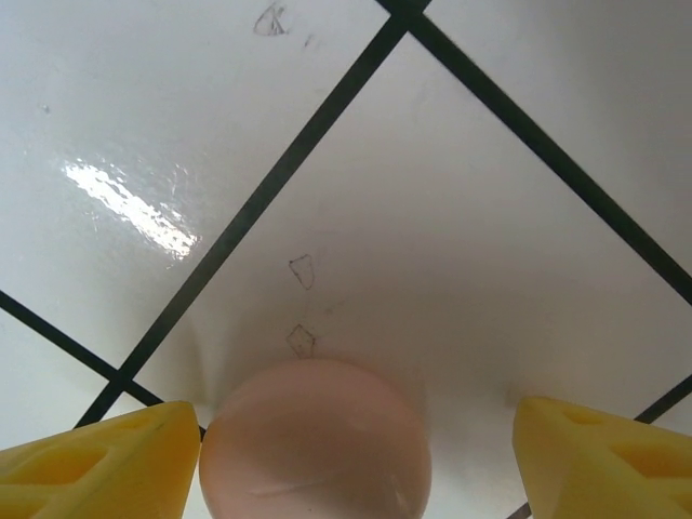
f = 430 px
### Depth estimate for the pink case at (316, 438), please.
Estimated at 3.3 inches.

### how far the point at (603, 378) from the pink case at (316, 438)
It's about 2.6 inches.

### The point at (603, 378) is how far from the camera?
Its depth is about 3.8 inches.

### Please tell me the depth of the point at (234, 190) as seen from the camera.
About 3.4 inches.

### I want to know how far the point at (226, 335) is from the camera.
The point at (226, 335) sits about 3.8 inches away.

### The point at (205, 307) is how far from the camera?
The camera is 3.7 inches from the point at (205, 307).

